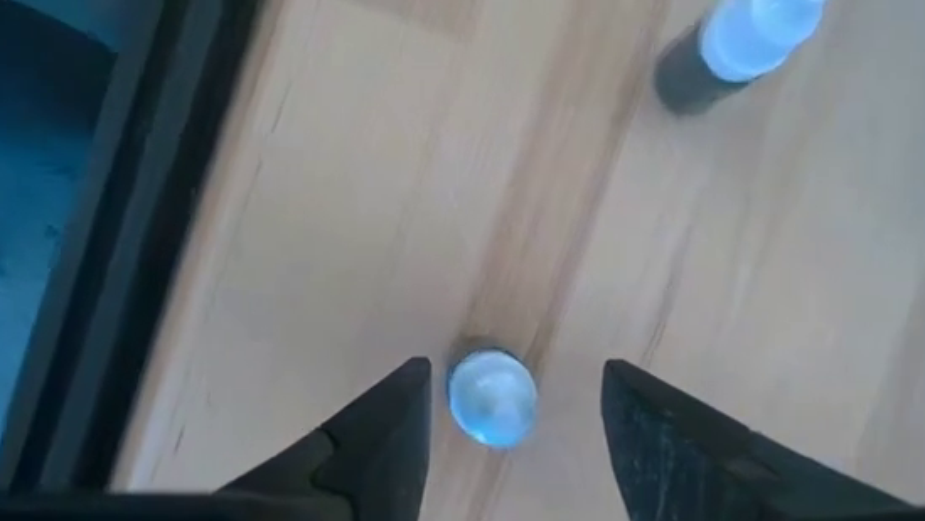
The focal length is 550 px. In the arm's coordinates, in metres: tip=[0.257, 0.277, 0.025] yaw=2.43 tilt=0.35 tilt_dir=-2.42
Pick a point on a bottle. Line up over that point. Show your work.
Bottle: at (489, 378)
Spot straight below the gripper: (515, 393)
Offset right in the picture ~ -0.005 m
Offset up in the picture ~ 0.003 m
Picture right, in the arm's axes = (cos(yaw), sin(yaw)) = (cos(2.43), sin(2.43)) = (-0.757, 0.653)
Picture up, in the arm's axes = (-sin(yaw), cos(yaw)) = (-0.653, -0.757)
Move = offset right * picture right + offset up * picture up = -0.005 * (-0.757, 0.653) + 0.003 * (-0.653, -0.757) = (0.002, -0.006) m
New position = tip + move = (0.257, 0.277) + (0.002, -0.006) = (0.259, 0.271) m
Length of the move = sqrt(0.002**2 + (-0.006)**2) = 0.006 m
Already lined up (within 0.02 m)? 0.006 < 0.02, so yes
